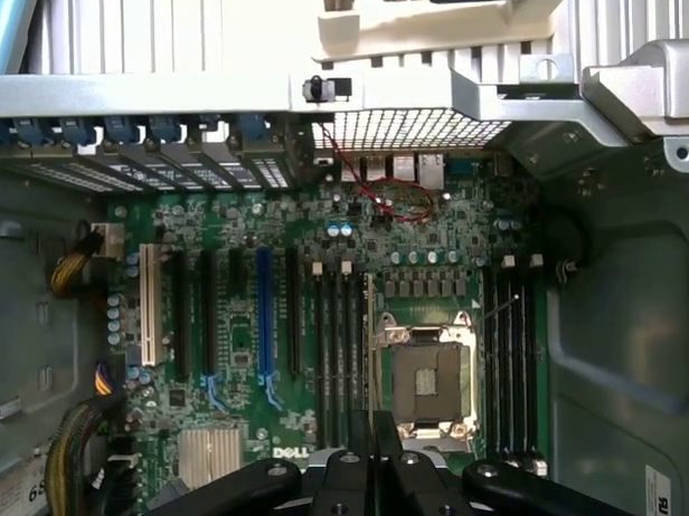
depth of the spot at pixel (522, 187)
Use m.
0.333 meters

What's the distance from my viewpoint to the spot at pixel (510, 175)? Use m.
0.332 meters

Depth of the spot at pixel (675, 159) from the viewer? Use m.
0.182 meters

